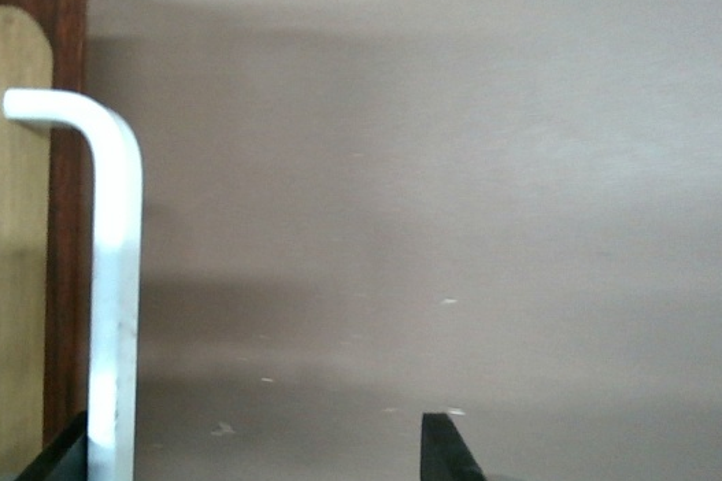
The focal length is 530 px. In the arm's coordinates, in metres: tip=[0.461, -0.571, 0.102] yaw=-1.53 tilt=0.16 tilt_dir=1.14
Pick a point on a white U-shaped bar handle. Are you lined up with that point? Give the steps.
White U-shaped bar handle: at (43, 107)
Where the gripper would land: (310, 358)
Gap right in the picture ≈ -0.047 m
Gap up in the picture ≈ 0.097 m
Picture right, in the arm's axes = (cos(yaw), sin(yaw)) = (cos(-1.53), sin(-1.53)) = (0.041, -0.999)
Picture up, in the arm's axes = (-sin(yaw), cos(yaw)) = (0.999, 0.041)
Move = gap right * picture right + gap up * picture up = -0.047 * (0.041, -0.999) + 0.097 * (0.999, 0.041) = (0.095, 0.051) m
Goal = tip + move = (0.461, -0.571) + (0.095, 0.051) = (0.556, -0.520) m
Length of the move = sqrt(0.095^2 + 0.051^2) = 0.108 m
Lined up (within 0.02 m)? 0.108 >= 0.02, so no
